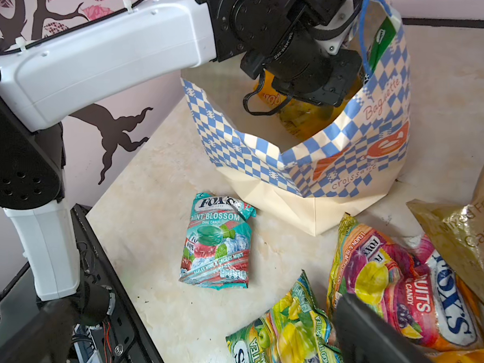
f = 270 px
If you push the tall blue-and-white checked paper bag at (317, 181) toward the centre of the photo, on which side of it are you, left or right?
right
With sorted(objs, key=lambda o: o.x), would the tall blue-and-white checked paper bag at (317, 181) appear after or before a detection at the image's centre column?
after
